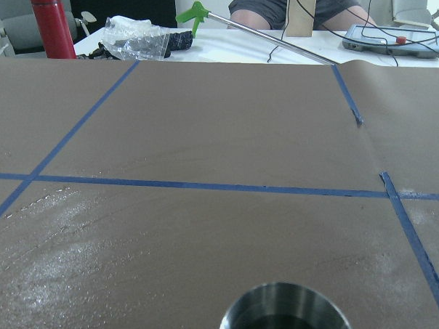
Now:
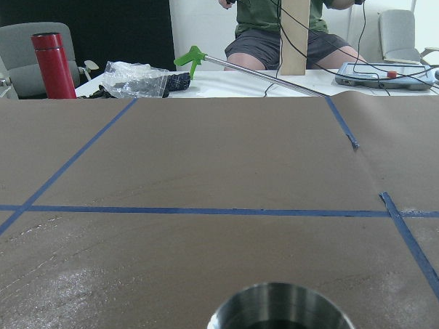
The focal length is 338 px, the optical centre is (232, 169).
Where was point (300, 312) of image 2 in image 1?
[306, 311]
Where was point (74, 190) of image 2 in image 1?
[80, 160]
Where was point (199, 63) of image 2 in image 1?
[202, 20]
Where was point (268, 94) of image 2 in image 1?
[273, 58]
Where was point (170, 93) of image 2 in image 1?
[171, 53]
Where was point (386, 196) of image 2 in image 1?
[386, 176]
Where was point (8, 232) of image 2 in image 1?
[18, 202]
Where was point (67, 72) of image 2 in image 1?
[66, 29]
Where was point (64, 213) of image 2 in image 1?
[71, 184]
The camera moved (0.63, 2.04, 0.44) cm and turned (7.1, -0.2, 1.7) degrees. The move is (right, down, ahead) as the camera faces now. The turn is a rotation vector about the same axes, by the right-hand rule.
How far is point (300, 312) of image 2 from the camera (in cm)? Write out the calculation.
In image 1: (306, 311)
Lens distortion: small
Corrected for the turn = (306, 311) rotated by (-7.1, 0.2, -1.7) degrees = (317, 361)
Shift in y = 361 − 312 = 49 px
Pixels from centre = 361 − 169 = 192 px
Depth = (focal length × move down − pixels from centre × move ahead) ÷ shift = (338 × 2.04 − 192 × 0.44) ÷ 49 = (689.52 − 84.48) ÷ 49 = 605.04 ÷ 49 = 12.3 cm
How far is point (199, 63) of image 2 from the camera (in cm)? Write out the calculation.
In image 1: (202, 20)
Lens distortion: small
Corrected for the turn = (202, 20) rotated by (-7.1, 0.2, -1.7) degrees = (201, 69)
Shift in y = 69 − 63 = 6 px, too small to triangulate
Estimated depth ≈ 122.3 cm
